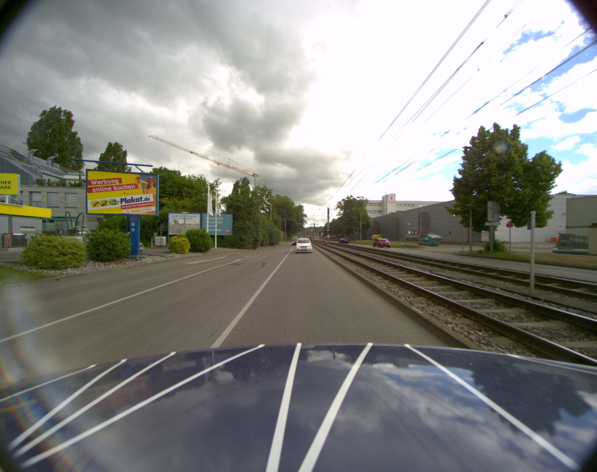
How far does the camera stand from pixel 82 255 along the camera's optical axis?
29.5 ft

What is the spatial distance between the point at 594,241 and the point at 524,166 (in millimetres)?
8175

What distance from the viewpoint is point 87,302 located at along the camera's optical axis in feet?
18.6

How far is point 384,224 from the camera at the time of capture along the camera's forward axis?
254ft

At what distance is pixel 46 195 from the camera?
2624cm

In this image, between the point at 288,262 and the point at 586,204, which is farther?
the point at 586,204

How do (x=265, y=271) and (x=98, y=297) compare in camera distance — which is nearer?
(x=98, y=297)

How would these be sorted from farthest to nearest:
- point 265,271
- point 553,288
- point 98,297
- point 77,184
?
1. point 77,184
2. point 265,271
3. point 553,288
4. point 98,297

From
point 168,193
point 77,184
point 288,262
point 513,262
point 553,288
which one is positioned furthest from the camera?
point 168,193

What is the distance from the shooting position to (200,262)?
46.6ft

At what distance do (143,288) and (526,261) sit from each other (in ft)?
73.8

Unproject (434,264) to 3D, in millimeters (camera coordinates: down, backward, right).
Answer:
(1564, -12333, 7959)

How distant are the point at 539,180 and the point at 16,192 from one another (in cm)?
4042

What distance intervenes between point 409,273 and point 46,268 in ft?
47.2

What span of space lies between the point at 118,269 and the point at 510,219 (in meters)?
28.6

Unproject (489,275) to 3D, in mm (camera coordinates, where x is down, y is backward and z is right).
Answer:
(1584, -8904, 8056)

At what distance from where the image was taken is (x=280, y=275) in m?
9.30

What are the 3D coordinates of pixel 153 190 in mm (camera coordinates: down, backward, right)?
(-2965, -13135, -9169)

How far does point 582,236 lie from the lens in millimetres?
19456

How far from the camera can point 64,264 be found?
8.38 m

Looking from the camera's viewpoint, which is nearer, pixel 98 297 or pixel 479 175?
pixel 98 297

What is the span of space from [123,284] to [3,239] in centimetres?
1707

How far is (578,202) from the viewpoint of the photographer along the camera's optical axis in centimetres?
1972
